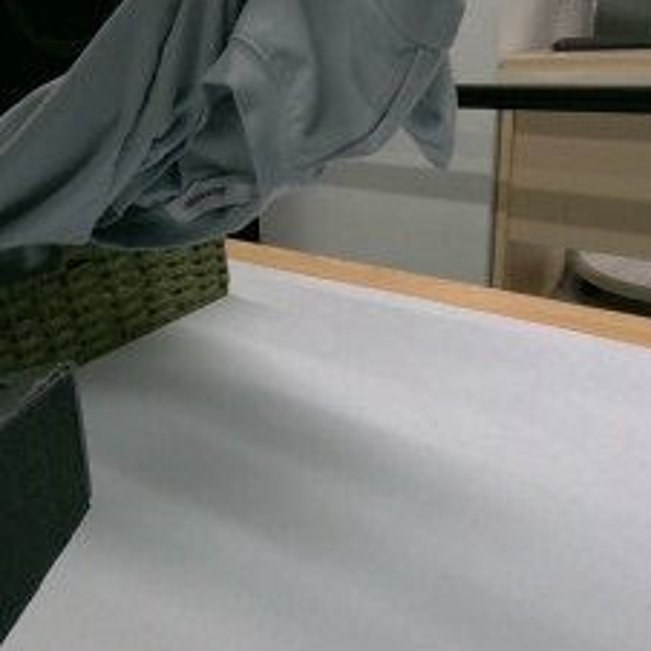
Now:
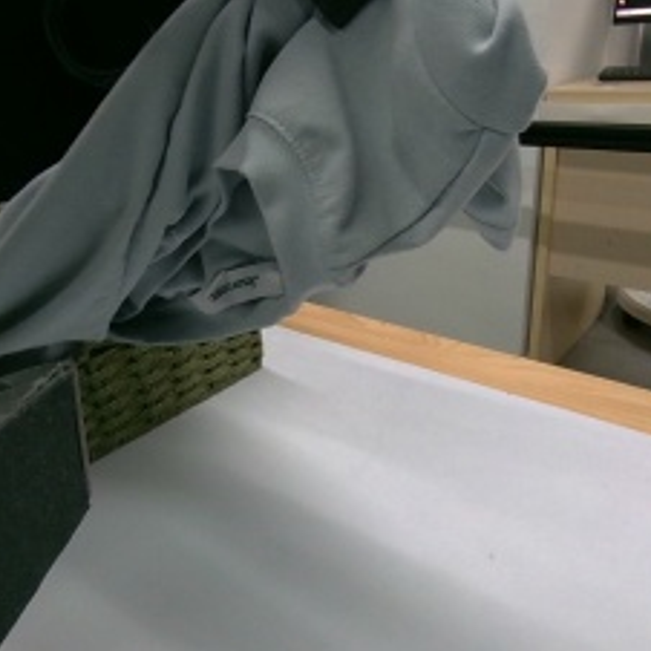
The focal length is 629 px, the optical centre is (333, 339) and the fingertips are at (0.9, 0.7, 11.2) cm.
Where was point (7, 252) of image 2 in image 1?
[10, 154]
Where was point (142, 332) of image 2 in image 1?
[120, 238]
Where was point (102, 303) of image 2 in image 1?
[89, 207]
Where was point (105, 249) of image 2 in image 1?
[99, 155]
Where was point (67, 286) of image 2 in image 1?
[60, 190]
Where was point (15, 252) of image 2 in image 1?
[17, 154]
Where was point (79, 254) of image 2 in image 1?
[75, 159]
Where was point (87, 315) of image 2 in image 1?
[75, 217]
